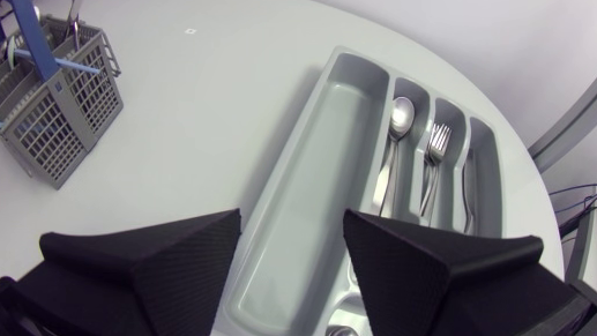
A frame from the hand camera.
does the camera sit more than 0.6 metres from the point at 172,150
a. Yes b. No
b
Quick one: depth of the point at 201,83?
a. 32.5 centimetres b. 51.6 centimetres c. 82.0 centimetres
a
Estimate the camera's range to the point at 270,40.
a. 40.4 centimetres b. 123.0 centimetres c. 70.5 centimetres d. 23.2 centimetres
a
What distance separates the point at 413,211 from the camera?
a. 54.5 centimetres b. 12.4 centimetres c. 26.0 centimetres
c
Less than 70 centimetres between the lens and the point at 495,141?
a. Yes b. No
a
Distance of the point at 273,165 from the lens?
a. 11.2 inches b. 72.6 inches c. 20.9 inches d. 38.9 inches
a
